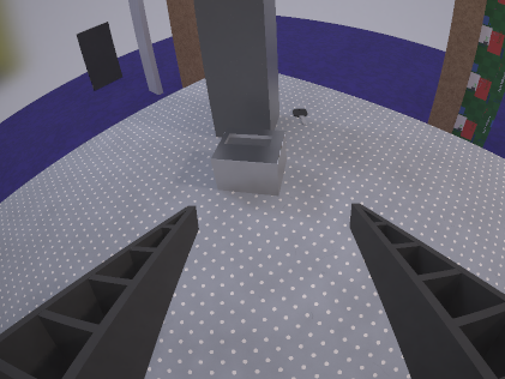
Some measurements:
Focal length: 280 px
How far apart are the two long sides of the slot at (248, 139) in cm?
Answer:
2
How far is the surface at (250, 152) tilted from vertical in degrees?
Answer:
89
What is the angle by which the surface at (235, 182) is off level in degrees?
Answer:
90
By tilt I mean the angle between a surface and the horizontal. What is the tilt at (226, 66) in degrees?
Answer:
90
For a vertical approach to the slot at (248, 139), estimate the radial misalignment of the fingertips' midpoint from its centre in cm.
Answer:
19
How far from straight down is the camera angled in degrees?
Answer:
45
